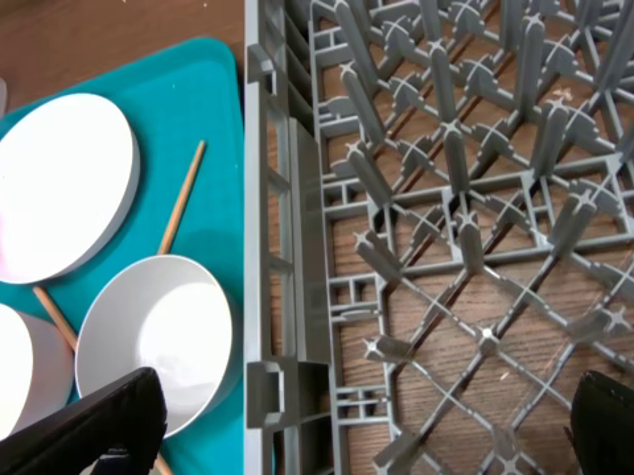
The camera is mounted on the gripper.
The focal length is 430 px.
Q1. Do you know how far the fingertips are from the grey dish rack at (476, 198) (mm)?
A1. 217 millimetres, roughly.

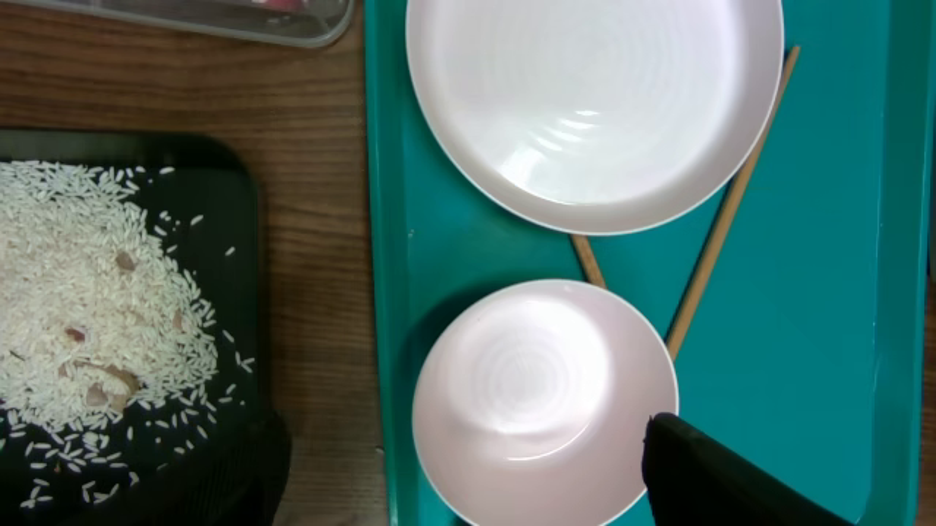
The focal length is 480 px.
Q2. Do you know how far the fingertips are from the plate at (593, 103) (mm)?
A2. 200 millimetres, roughly.

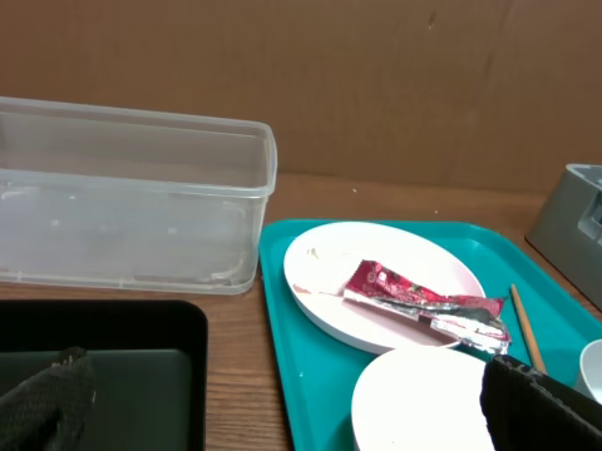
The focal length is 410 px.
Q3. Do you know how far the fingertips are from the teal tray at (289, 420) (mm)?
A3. 176 millimetres, roughly.

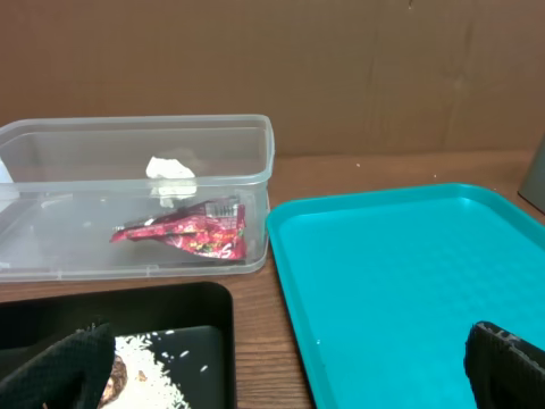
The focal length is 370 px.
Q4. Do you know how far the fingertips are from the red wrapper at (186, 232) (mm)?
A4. 259 millimetres, roughly.

